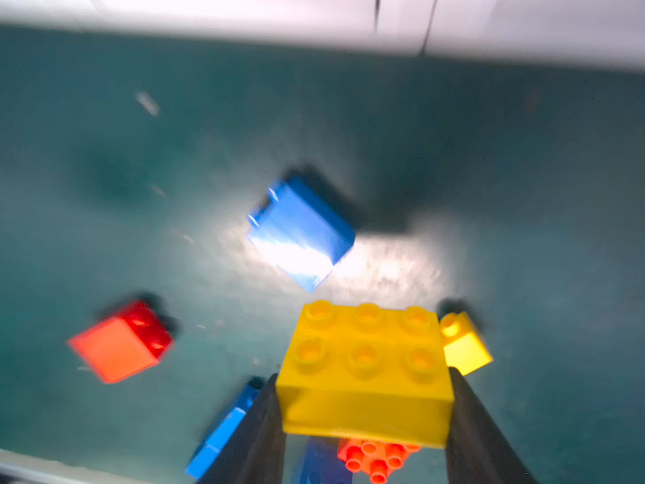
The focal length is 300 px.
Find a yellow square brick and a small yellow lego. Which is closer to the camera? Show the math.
Yellow square brick: pixel (364, 384), depth: about 7.9 cm
Small yellow lego: pixel (465, 349), depth: about 15.4 cm
Comparison: 7.9 < 15.4
Answer: yellow square brick
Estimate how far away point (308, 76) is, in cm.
13.4
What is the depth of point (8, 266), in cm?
17.9
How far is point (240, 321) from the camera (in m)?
0.18
